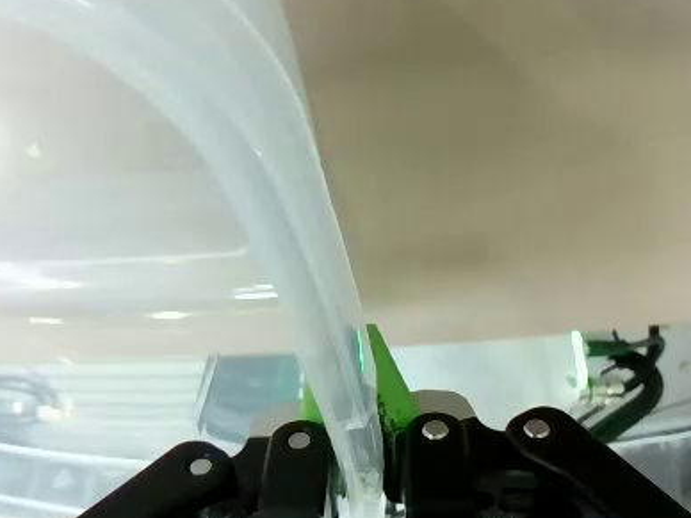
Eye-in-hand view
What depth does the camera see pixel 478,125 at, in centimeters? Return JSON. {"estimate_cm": 18.9}
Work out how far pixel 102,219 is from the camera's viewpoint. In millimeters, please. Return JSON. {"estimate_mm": 214}
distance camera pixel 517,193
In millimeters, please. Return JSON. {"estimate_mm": 210}
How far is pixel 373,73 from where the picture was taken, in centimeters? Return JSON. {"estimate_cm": 17.5}
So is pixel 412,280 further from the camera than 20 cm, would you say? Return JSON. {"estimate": true}
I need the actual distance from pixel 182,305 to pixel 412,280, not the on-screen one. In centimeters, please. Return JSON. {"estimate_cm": 9.0}
